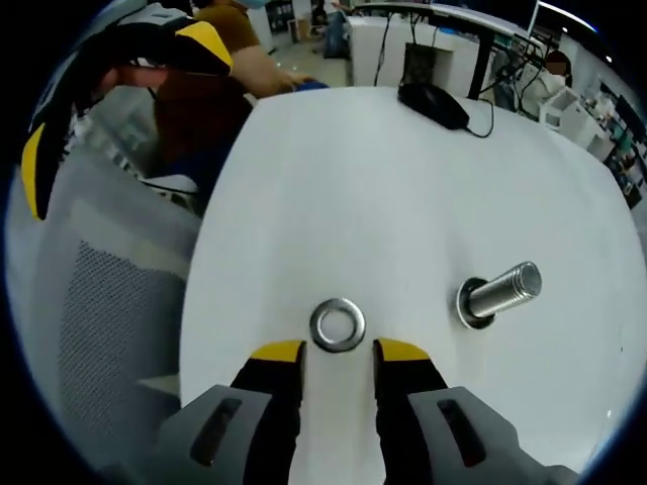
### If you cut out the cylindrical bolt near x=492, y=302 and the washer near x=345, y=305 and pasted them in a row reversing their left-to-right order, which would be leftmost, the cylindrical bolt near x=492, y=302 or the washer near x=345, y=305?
the cylindrical bolt

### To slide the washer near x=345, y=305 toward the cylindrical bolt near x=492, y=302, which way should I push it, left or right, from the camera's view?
right

